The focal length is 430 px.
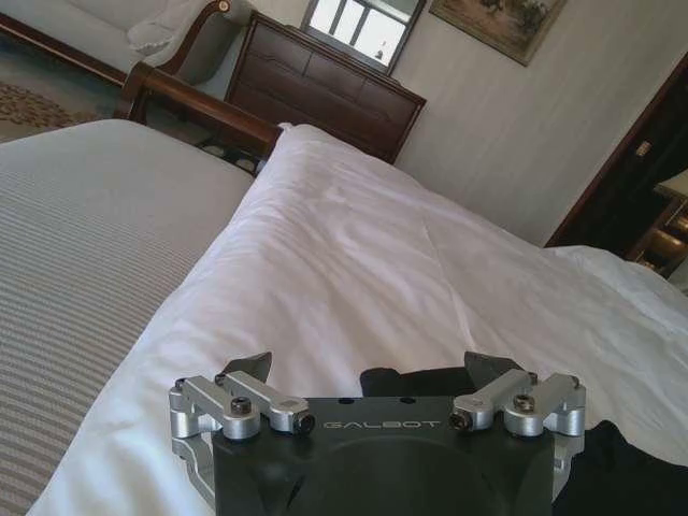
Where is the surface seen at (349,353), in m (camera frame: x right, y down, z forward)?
(0.003, 0.082, 0.391)

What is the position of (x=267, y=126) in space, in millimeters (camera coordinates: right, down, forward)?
(-243, -421, 1292)

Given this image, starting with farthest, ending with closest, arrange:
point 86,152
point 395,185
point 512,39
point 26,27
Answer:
point 512,39, point 26,27, point 395,185, point 86,152

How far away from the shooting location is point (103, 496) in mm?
215

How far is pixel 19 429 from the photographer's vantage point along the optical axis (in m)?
0.375

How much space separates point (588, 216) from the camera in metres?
3.321

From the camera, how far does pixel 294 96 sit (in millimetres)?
2628

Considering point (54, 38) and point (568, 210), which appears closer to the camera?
point (54, 38)

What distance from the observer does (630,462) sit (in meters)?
0.433

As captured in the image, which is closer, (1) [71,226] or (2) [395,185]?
(1) [71,226]

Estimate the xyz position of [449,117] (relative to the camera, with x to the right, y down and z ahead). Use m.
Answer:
(0.770, -1.094, 3.158)

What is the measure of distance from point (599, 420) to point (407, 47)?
2.996 meters

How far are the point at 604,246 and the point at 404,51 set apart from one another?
7.045 feet

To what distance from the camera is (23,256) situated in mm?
554

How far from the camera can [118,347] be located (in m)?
0.505

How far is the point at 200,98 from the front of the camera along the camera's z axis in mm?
1249

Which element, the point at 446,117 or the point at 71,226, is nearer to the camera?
the point at 71,226

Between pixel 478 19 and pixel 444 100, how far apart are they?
55.4 cm

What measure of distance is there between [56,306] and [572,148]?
357.1 centimetres

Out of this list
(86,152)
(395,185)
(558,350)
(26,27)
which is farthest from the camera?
(26,27)

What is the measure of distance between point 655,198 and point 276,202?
3.448 meters

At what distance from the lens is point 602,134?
3.205 meters

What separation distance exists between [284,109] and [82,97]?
3.921 ft
